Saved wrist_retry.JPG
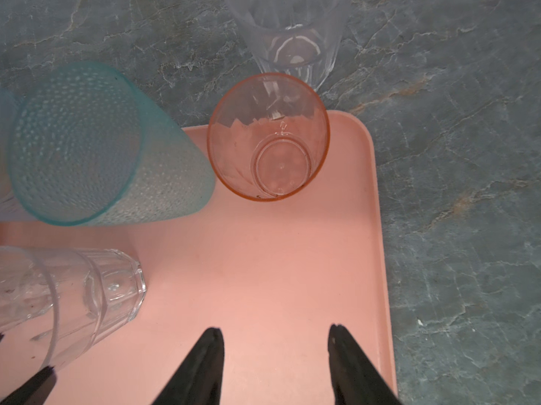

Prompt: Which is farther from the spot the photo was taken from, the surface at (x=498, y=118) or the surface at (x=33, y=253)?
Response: The surface at (x=498, y=118) is further away.

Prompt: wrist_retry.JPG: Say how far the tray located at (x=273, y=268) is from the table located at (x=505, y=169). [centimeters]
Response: That's roughly 20.0 centimetres.

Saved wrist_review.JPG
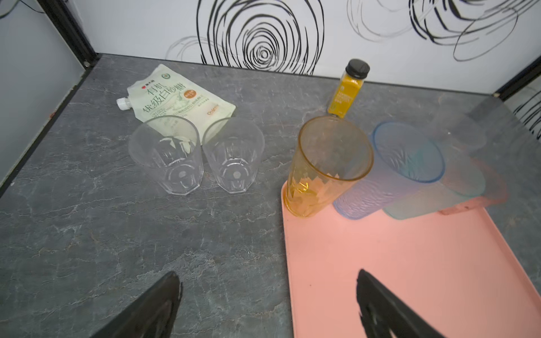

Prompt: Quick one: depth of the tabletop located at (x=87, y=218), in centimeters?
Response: It's 27.0 centimetres away.

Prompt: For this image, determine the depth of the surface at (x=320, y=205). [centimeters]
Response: It's about 24.7 centimetres away.

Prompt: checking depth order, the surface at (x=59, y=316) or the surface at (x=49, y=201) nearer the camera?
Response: the surface at (x=59, y=316)

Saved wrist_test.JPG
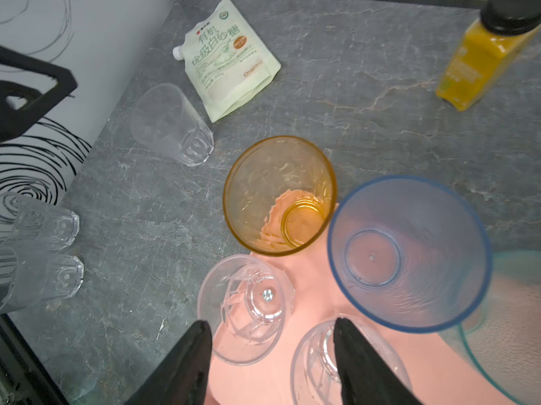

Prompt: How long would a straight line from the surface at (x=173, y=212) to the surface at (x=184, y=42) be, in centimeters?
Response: Approximately 29.7 centimetres.

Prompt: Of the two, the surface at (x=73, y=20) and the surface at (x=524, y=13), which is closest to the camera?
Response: That would be the surface at (x=524, y=13).

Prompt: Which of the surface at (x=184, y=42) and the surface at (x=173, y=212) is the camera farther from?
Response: I think the surface at (x=184, y=42).

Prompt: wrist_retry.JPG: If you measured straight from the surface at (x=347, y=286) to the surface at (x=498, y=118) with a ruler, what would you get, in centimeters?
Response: Around 17.7 centimetres, point to point.

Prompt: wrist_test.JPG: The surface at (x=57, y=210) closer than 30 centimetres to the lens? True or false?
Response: False.

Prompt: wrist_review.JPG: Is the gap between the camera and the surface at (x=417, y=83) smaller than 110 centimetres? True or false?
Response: True.

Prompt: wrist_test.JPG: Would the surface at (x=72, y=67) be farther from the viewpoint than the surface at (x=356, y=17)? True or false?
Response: True.

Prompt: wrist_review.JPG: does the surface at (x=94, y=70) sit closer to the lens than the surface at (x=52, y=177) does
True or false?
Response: False.

